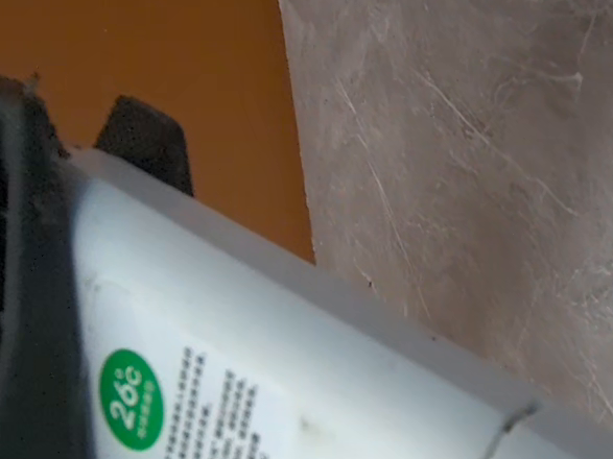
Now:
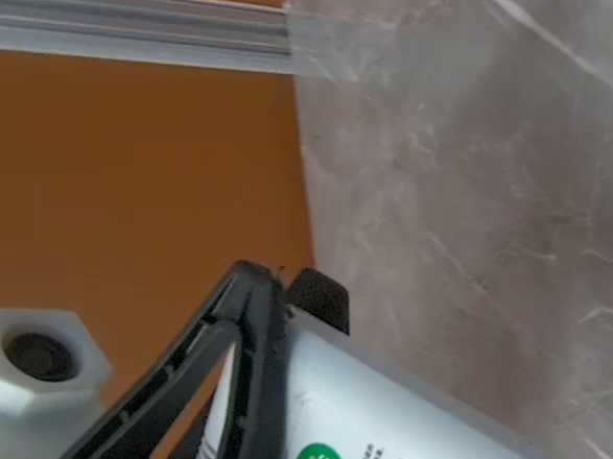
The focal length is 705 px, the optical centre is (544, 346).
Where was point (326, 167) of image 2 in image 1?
[304, 16]
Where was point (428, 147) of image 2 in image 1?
out of view
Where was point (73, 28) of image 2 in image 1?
out of view
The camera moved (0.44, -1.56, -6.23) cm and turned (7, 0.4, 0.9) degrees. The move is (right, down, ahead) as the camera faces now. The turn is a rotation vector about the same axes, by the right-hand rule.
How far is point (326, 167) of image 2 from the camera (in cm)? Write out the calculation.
In image 1: (304, 16)
Lens distortion: small, but non-square pixels can throw off triangulation
Depth ≈ 59.1 cm
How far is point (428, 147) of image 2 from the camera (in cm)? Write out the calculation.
In image 1: out of view, so can't triangulate
Depth ≈ 38.1 cm
